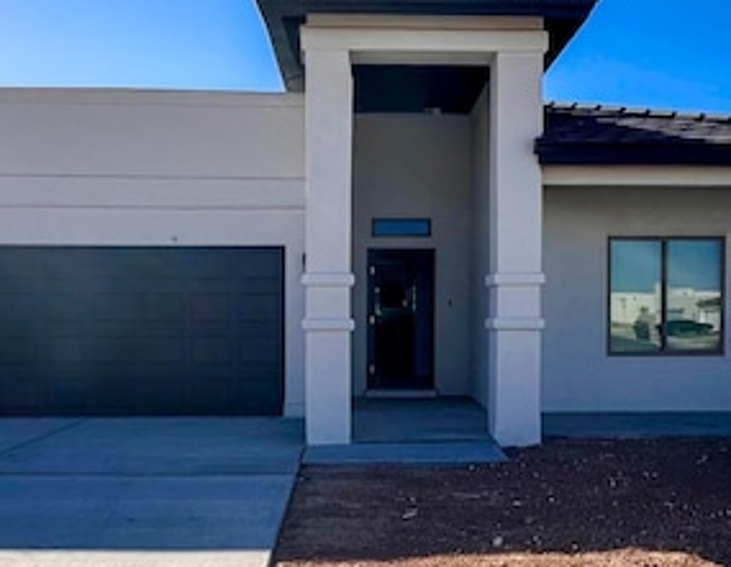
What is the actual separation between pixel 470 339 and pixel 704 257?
3.57m

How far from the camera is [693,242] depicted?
12091 millimetres

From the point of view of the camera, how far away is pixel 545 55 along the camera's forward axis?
33.3 ft

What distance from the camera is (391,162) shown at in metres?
13.5

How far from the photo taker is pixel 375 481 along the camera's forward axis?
8.13 meters

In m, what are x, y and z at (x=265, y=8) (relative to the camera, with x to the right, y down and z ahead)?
(-1.05, -2.96, 9.64)

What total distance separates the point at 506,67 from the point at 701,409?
18.3 feet

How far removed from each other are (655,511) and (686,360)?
546 cm

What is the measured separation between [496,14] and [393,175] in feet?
14.4

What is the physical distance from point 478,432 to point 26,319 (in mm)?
6285

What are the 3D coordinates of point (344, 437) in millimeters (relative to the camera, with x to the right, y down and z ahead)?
(-200, 1663, 9736)

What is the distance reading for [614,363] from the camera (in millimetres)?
12023

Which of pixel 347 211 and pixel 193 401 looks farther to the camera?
pixel 193 401

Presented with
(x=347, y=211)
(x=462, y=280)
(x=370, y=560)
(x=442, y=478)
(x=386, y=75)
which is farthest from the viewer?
(x=462, y=280)

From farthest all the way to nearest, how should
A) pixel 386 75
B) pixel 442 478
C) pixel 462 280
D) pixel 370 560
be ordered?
pixel 462 280
pixel 386 75
pixel 442 478
pixel 370 560

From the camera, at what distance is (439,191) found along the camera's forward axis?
1358cm

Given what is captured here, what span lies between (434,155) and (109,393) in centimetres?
581

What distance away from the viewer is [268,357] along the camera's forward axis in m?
12.1

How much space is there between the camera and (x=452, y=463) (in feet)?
28.9

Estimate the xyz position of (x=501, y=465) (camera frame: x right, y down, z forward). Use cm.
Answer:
(135, 178, 869)

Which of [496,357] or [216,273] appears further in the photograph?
[216,273]

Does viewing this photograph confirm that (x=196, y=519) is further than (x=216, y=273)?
No

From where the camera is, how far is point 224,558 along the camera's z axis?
5896 millimetres
